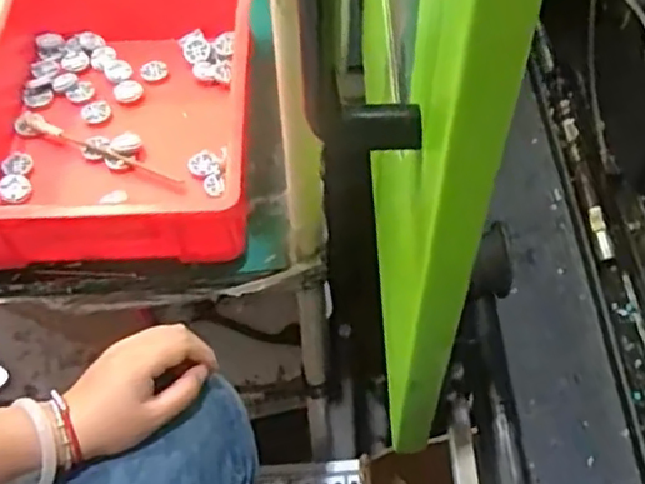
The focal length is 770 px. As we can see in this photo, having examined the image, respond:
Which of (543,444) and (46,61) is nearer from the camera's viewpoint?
(543,444)

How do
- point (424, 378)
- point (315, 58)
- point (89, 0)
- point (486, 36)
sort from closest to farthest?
point (486, 36), point (315, 58), point (424, 378), point (89, 0)

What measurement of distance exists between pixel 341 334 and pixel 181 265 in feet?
2.715

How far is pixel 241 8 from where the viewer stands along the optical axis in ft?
2.691

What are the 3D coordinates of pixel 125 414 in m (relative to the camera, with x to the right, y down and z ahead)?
(-0.145, 0.127, 0.570)

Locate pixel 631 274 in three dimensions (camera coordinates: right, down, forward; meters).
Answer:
(0.272, 0.029, 0.674)

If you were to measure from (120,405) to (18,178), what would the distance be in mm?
327

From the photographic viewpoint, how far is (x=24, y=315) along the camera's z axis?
1.002 metres

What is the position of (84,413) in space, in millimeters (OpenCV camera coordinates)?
(-176, 127, 571)

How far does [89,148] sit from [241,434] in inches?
13.86

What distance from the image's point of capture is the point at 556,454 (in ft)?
1.867

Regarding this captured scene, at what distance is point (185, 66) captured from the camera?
0.870m

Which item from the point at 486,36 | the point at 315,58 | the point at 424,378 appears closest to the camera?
the point at 486,36

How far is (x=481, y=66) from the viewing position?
0.897ft

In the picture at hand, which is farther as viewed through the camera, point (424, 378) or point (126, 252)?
point (126, 252)

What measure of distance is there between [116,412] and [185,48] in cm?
46.6

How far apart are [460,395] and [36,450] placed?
308 millimetres

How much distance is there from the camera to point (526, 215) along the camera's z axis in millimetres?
704

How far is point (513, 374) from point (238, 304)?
1.592 ft

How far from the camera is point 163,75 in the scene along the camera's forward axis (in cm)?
87.0

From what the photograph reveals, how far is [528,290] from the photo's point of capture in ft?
2.137

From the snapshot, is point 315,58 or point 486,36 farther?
point 315,58

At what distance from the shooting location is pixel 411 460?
994 mm
